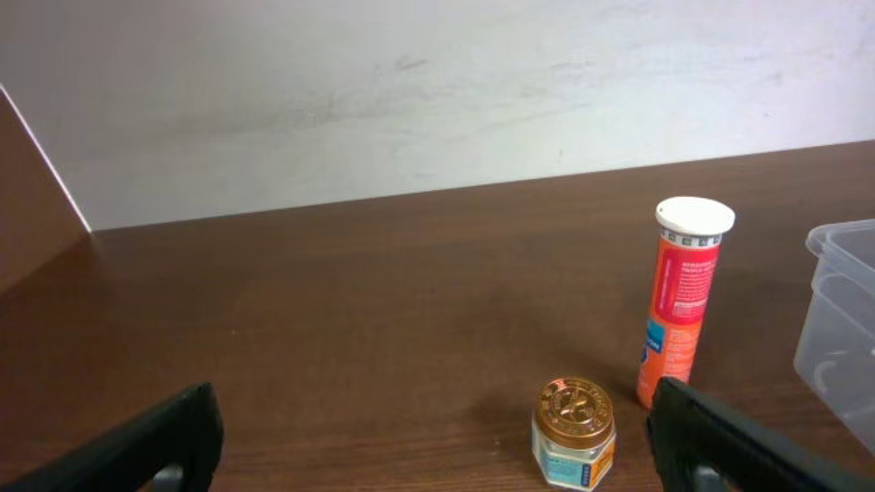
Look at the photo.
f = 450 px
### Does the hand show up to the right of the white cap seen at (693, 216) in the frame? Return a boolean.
false

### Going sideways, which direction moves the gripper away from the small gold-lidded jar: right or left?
left

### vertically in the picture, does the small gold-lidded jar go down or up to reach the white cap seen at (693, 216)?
up

